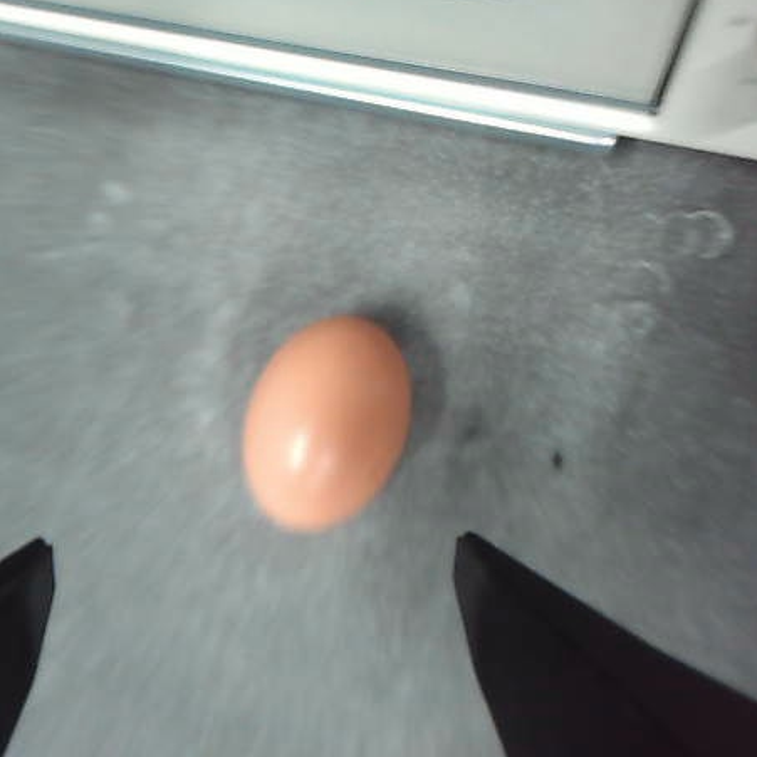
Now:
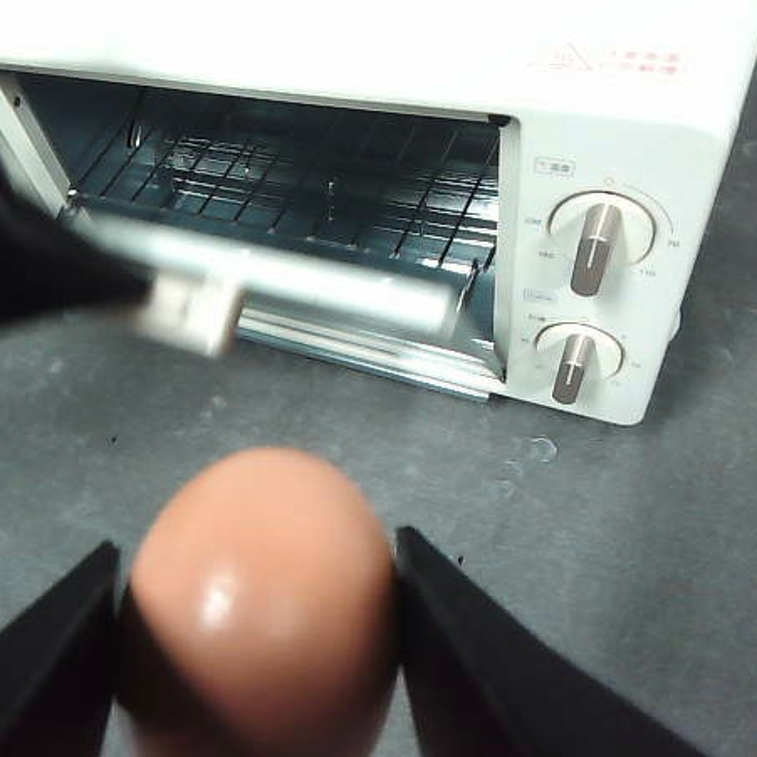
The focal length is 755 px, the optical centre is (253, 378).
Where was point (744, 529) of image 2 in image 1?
out of view
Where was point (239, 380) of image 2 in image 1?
[146, 146]
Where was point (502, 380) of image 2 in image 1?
[652, 110]
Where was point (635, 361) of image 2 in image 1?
out of view
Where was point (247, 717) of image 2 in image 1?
moved
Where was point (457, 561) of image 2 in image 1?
[551, 460]
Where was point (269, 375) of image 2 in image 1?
[195, 133]
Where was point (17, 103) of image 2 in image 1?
out of view
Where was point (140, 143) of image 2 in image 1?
out of view
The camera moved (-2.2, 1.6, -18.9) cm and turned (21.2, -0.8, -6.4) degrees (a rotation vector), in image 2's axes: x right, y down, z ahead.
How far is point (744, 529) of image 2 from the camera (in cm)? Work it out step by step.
In image 1: out of view, so can't triangulate
Estimated depth ≈ 35.6 cm
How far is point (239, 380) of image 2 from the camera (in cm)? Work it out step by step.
In image 1: (146, 146)
Lens distortion: small
Without the rotation = (146, 146) rotated by (-21.2, 0.8, 6.4) degrees = (171, 423)
Shift in x = 171 - 239 = -68 px
Pixels from centre = 171 - 253 = -82 px
Depth = (focal length * move right - pixels from centre * move ahead) / shift = (755 * (-2.2) - (-82) * (-18.9)) / (-68) = (-1661 - 1549.8) / (-68) = -3210.8 / (-68) = 47.2 cm
